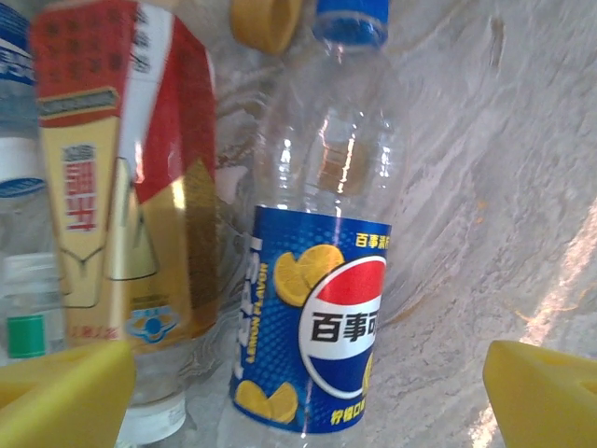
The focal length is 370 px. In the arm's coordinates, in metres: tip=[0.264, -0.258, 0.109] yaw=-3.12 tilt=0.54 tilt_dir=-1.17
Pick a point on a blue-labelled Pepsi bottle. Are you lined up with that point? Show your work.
Blue-labelled Pepsi bottle: at (318, 318)
Spot straight below the gripper: (325, 336)
Offset right in the image ≈ -0.003 m
Offset up in the image ≈ 0.005 m
Image right, in the arm's axes = (cos(yaw), sin(yaw)) = (cos(-3.12), sin(-3.12)) = (-1.000, -0.022)
Image up, in the arm's axes = (-sin(yaw), cos(yaw)) = (0.022, -1.000)
Move = offset right * image right + offset up * image up = -0.003 * (-1.000, -0.022) + 0.005 * (0.022, -1.000) = (0.003, -0.005) m
New position = tip + move = (0.264, -0.258) + (0.003, -0.005) = (0.267, -0.263) m
Distance to move = sqrt(0.003^2 + (-0.005)^2) = 0.006 m
Lined up (within 0.02 m)? 0.006 < 0.02, so yes
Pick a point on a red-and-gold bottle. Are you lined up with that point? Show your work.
Red-and-gold bottle: at (121, 186)
Spot straight below the gripper: (325, 336)
Offset right in the image ≈ -0.077 m
Offset up in the image ≈ 0.051 m
Image right, in the arm's axes = (cos(yaw), sin(yaw)) = (cos(-3.12), sin(-3.12)) = (-1.000, -0.022)
Image up, in the arm's axes = (-sin(yaw), cos(yaw)) = (0.022, -1.000)
Move = offset right * image right + offset up * image up = -0.077 * (-1.000, -0.022) + 0.051 * (0.022, -1.000) = (0.078, -0.049) m
New position = tip + move = (0.264, -0.258) + (0.078, -0.049) = (0.342, -0.307) m
Distance to move = sqrt(0.078^2 + (-0.049)^2) = 0.092 m
Lined up (within 0.02 m)? 0.092 >= 0.02, so no
